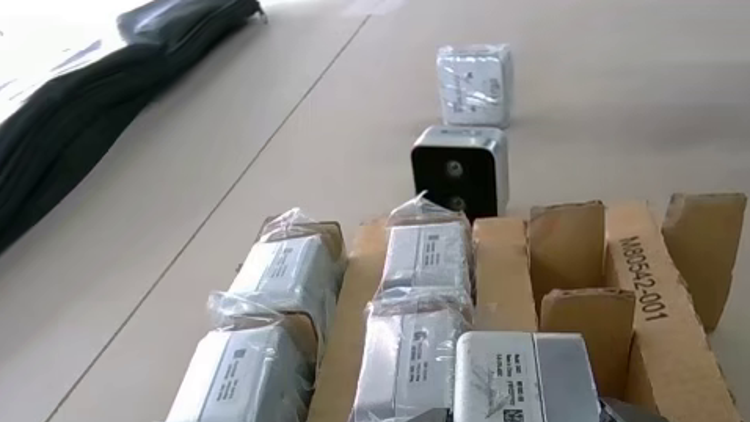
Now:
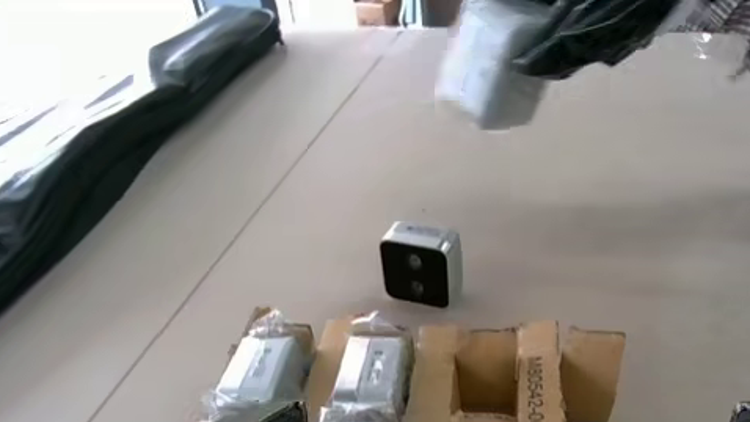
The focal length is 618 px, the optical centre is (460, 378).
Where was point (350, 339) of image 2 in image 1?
[393, 230]
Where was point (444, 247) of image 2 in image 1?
[491, 145]
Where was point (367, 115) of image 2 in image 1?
[365, 64]
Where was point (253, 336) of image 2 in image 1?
[267, 240]
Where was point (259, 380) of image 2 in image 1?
[281, 279]
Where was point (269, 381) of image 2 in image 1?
[294, 280]
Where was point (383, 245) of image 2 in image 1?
[415, 152]
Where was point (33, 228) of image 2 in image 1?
out of view
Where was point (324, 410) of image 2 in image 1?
[371, 305]
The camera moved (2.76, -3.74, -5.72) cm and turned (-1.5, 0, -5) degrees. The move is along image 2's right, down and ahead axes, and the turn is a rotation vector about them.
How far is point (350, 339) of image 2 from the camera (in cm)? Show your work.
In image 1: (393, 230)
Lens distortion: small
Corrected for the turn = (393, 230) rotated by (1.5, 0, 5) degrees = (406, 207)
Disparity in y = 207 - 339 = -132 px
Pixels from centre = 207 - 378 = -171 px
Depth = (focal length · move down - pixels from centre · move ahead) / disparity = (618 · (-3.74) - (-171) · (-5.72)) / (-132) = (-2311.32 - 978.12) / (-132) = -3289.44 / (-132) = 24.9 cm
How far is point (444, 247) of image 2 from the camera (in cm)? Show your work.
In image 1: (491, 145)
Lens distortion: small
Corrected for the turn = (491, 145) rotated by (1.5, 0, 5) degrees = (512, 130)
Disparity in y = 130 - 247 = -117 px
Pixels from centre = 130 - 378 = -248 px
Depth = (focal length · move down - pixels from centre · move ahead) / disparity = (618 · (-3.74) - (-248) · (-5.72)) / (-117) = (-2311.32 - 1418.56) / (-117) = -3729.88 / (-117) = 31.9 cm
